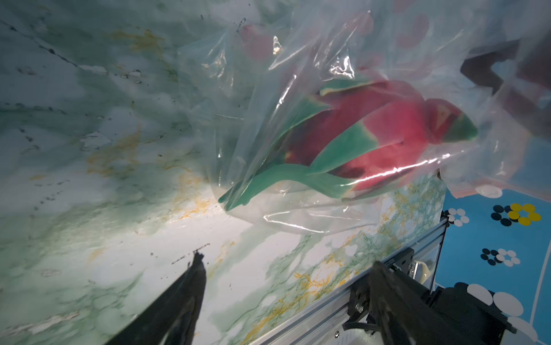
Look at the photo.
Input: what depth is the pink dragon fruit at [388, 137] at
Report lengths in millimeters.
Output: Roughly 122 millimetres
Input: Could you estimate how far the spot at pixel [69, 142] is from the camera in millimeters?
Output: Roughly 101 millimetres
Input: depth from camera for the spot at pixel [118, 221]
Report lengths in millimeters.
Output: Roughly 120 millimetres
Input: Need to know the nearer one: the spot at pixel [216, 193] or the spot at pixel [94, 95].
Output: The spot at pixel [94, 95]
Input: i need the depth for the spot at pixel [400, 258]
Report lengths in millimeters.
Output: Roughly 382 millimetres
